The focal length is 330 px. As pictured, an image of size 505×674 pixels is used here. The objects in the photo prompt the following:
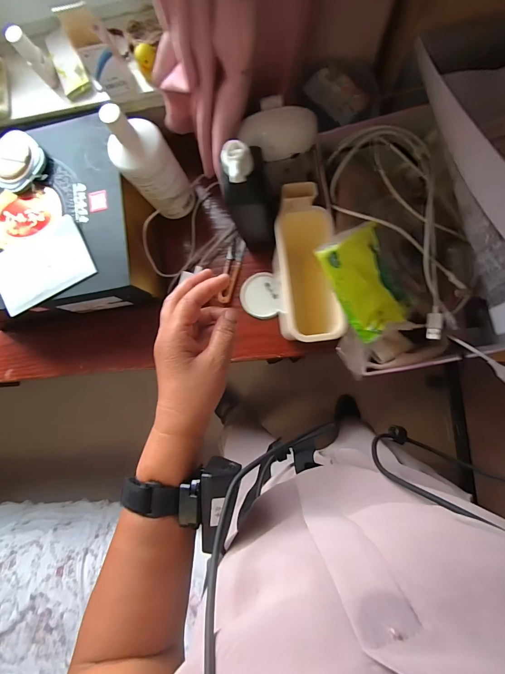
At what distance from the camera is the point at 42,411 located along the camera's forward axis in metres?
1.683

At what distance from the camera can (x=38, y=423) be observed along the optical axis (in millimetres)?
1666

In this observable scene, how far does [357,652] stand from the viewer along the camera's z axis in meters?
0.140

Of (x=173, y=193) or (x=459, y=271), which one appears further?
(x=173, y=193)

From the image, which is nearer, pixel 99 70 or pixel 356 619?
pixel 356 619

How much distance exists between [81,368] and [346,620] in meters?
0.522

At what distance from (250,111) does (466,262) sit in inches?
11.92

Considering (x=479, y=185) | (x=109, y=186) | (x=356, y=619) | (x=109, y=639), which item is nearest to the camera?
(x=356, y=619)

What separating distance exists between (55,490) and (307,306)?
1.786m

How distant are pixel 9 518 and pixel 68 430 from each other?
2.625ft

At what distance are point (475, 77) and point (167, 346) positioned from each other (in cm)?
46.7

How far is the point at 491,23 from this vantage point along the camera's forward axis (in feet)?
1.304

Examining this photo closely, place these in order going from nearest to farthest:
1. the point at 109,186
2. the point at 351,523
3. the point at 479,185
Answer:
the point at 351,523 < the point at 479,185 < the point at 109,186

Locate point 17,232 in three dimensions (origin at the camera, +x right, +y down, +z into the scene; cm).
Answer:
(-31.6, -14.1, 44.6)

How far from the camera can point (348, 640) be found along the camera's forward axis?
0.145 meters

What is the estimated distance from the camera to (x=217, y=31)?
258mm

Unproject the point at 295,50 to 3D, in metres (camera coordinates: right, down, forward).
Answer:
(0.047, -0.313, 0.362)

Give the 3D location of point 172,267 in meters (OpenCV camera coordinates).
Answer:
(-0.135, -0.118, 0.560)

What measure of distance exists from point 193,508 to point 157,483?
0.116 feet

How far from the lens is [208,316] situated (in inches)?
13.29

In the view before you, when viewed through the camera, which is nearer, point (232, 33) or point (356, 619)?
point (356, 619)

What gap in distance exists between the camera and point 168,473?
26.9cm

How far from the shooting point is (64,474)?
170.1 cm
